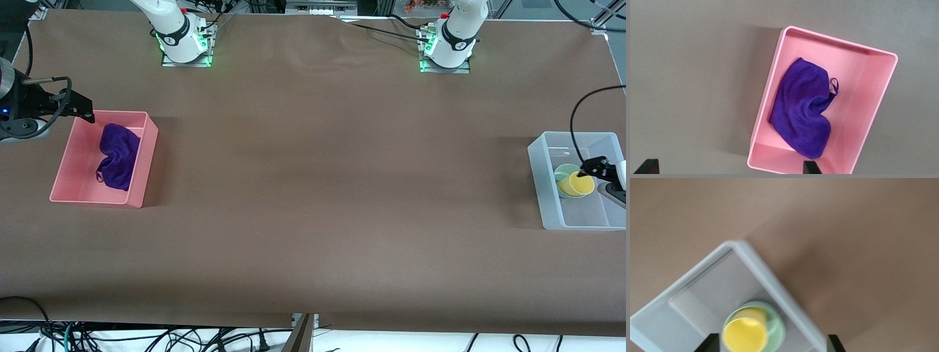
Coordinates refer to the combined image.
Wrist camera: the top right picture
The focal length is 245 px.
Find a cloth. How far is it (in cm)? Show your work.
Location: (804, 110)
Opposite edges: (793, 148), (817, 65)
Size in pixels = √((817 - 793)² + (148 - 65)²) = 86 px
Actual size ≈ 21.9 cm
Distance from the camera = focal length × actual size / size in pixels = 245 × 21.9 / 86 = 62.4 cm
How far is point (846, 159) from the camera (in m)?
0.582
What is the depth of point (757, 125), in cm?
53.2
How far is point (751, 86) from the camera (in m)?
0.602
